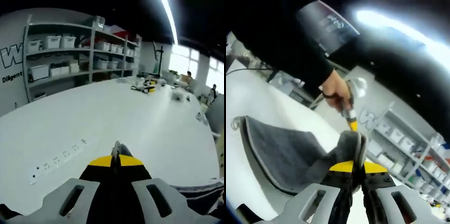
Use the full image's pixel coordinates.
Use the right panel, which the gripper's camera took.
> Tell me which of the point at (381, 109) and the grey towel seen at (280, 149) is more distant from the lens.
It's the point at (381, 109).
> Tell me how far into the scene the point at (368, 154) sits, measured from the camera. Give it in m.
The depth is 2.035 m.
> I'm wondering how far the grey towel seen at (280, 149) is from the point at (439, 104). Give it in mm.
Straight line: 3069 mm.
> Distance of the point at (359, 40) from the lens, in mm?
It's about 2331 mm away.
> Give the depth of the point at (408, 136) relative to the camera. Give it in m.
2.250 m.
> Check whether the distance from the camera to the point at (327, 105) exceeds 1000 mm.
Yes.
